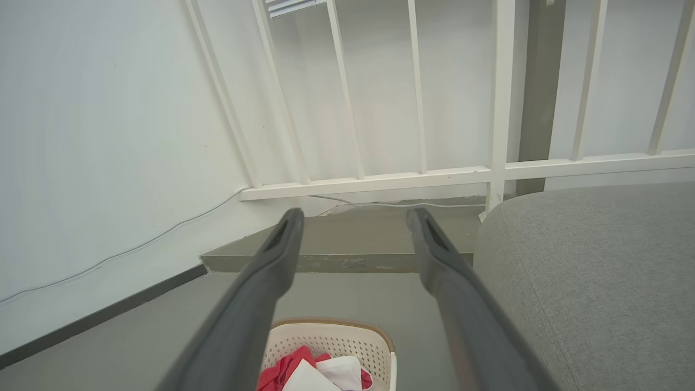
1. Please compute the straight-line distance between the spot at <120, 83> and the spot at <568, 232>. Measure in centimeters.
107.9 cm.
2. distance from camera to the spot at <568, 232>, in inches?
14.1 in.
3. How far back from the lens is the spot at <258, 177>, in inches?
37.8 in.
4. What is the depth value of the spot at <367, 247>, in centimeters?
85.4 cm.
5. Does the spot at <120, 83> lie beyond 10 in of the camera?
Yep.
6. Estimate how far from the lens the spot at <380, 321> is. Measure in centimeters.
67.9 cm.
